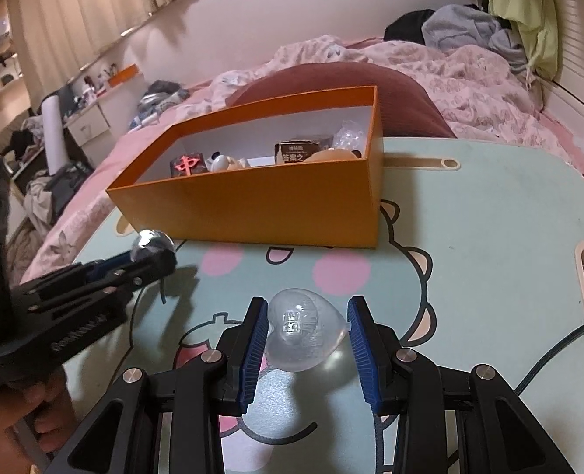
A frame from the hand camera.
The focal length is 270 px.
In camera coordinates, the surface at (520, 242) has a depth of 13.2 cm.
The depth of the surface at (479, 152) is 20.7 cm.
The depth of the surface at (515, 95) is 42.9 cm.
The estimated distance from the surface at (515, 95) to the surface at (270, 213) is 71.9 cm.
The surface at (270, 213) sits 16.7 cm from the camera.
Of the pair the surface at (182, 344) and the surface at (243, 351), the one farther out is the surface at (182, 344).
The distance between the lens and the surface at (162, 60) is 116.5 cm.
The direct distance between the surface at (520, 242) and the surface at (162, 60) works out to 170.5 cm.
